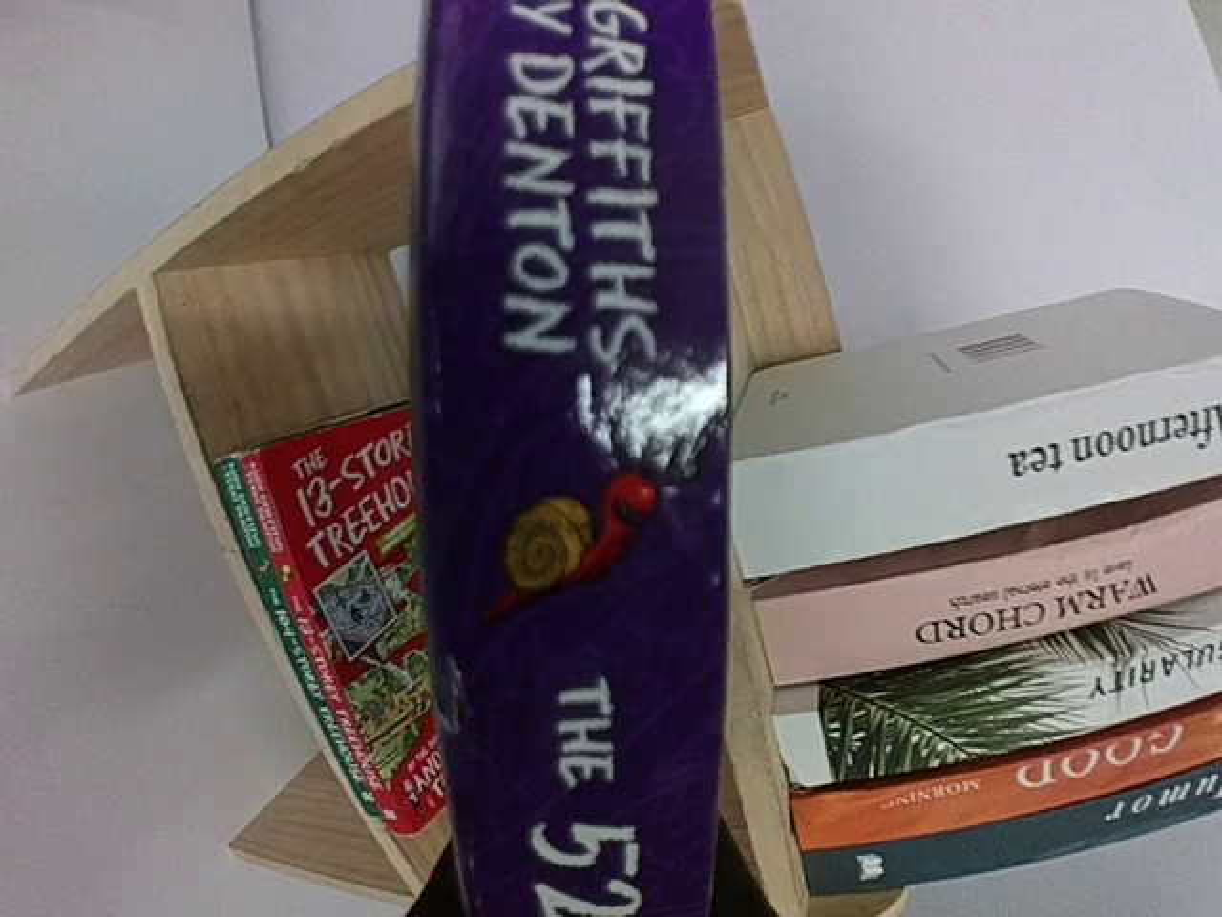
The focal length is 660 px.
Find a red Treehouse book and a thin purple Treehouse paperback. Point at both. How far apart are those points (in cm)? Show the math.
Red Treehouse book: at (352, 612), depth ≈ 28.1 cm
Thin purple Treehouse paperback: at (573, 476), depth ≈ 5.2 cm
Gap across the image ≈ 13.0 cm
Depth gap = 28.1 − 5.2 = 22.9 cm
Straight-line distance = √(gap across the image² + depth gap²) = √(13.0² + 22.9²) = 26.3 cm
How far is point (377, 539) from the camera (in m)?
0.302
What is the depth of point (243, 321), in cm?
29.5
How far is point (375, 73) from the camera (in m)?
0.560
